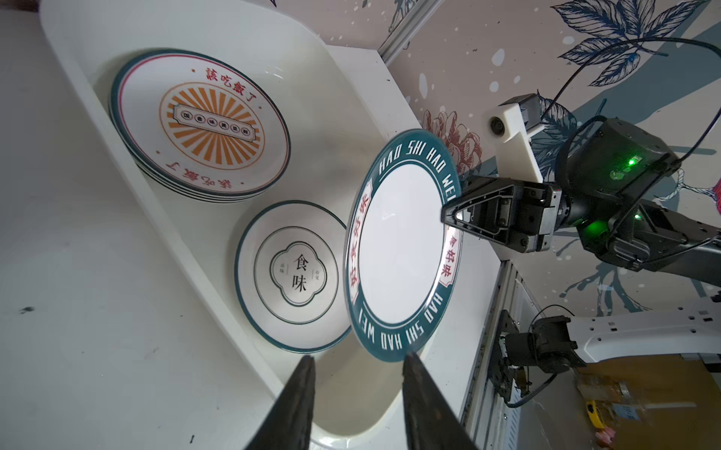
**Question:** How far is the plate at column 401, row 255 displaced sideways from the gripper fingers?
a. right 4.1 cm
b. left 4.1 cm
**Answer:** a

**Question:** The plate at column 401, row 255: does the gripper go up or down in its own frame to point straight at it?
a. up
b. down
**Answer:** b

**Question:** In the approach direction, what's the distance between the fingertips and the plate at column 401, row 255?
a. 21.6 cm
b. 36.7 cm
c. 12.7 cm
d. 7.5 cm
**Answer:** c

